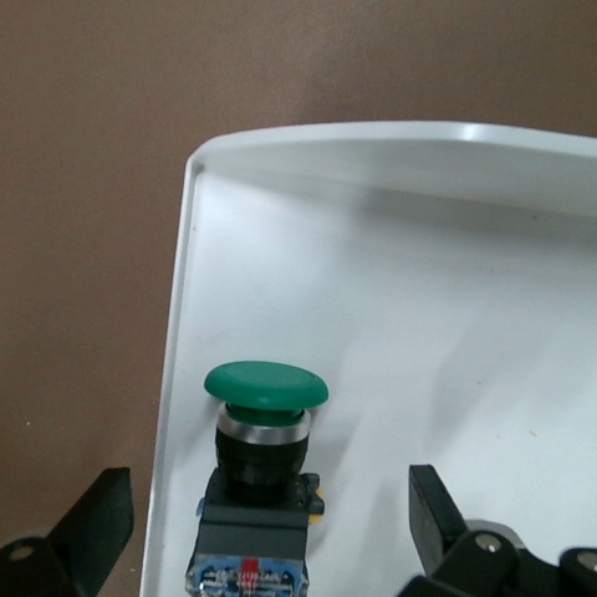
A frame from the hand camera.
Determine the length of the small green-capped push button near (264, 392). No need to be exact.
4 centimetres.
